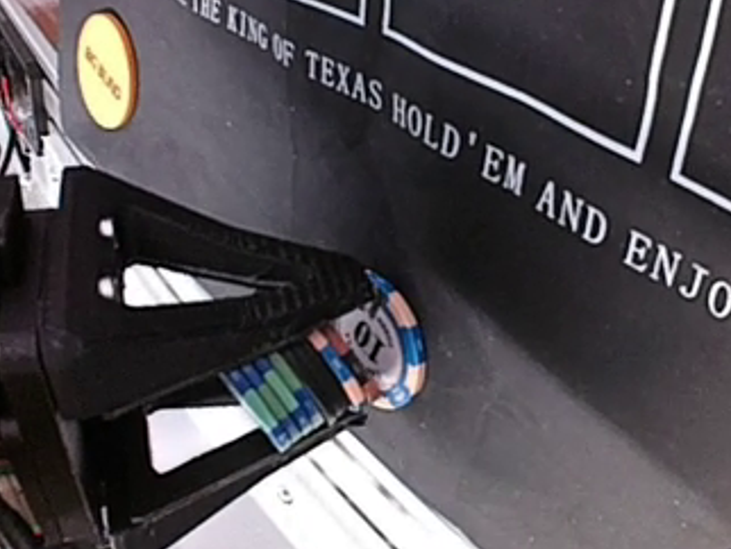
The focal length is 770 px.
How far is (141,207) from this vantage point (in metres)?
0.181

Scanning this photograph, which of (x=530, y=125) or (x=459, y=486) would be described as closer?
(x=530, y=125)

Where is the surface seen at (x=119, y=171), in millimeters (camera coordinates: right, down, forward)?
(-112, -44, 337)

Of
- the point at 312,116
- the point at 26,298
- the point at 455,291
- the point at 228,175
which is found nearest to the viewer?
the point at 26,298

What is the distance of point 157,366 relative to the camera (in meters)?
0.154

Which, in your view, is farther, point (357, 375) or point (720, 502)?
point (357, 375)

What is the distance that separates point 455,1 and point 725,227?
68 millimetres

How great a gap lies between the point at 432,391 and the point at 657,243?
90mm

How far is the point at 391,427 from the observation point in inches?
8.95

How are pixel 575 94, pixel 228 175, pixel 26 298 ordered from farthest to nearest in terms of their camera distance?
pixel 228 175 → pixel 26 298 → pixel 575 94

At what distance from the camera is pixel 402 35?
159 millimetres

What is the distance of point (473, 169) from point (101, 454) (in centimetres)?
11.5

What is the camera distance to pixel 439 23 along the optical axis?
0.149 meters

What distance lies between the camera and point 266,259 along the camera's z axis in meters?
0.185

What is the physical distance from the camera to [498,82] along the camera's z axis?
14.2cm

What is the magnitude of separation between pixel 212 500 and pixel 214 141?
0.120 m

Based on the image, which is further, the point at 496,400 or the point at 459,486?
the point at 459,486

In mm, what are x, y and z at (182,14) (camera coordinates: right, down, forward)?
(-63, -85, 244)

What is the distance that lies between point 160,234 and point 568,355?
0.099m

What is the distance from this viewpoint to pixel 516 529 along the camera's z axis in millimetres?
196

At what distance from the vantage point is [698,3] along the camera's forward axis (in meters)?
0.101

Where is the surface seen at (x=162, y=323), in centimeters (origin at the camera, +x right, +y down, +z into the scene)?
(-4.2, 1.0, 15.5)

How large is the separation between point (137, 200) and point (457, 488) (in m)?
0.115
